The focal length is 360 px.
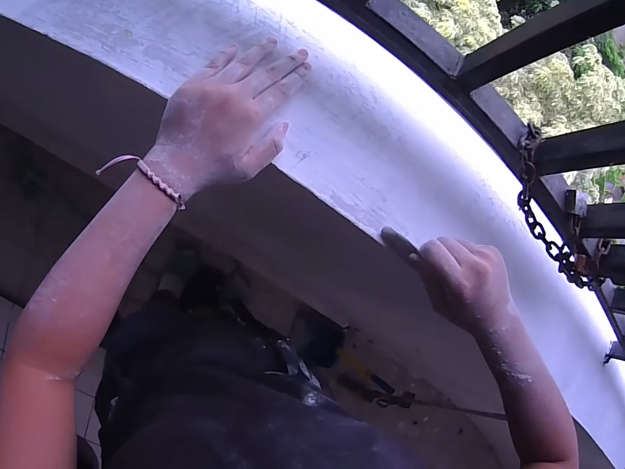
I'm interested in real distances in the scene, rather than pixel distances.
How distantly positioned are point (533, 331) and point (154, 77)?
1.919 feet

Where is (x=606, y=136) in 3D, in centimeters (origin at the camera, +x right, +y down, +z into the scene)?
(26.3, -9.0, 23.1)

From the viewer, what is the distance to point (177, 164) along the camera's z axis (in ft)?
0.916

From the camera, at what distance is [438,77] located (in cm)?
28.5

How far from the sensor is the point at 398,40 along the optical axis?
272 mm

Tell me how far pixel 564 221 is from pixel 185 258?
4.134ft

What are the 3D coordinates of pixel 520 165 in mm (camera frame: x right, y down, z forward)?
(206, -69, 307)

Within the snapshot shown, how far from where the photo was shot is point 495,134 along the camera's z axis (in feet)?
0.995

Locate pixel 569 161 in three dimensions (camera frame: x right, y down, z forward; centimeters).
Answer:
(24.1, -7.0, 26.7)

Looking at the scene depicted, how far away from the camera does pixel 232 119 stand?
28.1 cm

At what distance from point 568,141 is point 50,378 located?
495 mm

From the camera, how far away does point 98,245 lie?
256mm

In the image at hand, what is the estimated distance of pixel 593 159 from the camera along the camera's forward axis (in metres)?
0.245

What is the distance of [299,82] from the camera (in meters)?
0.318

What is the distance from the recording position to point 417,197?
0.370 m
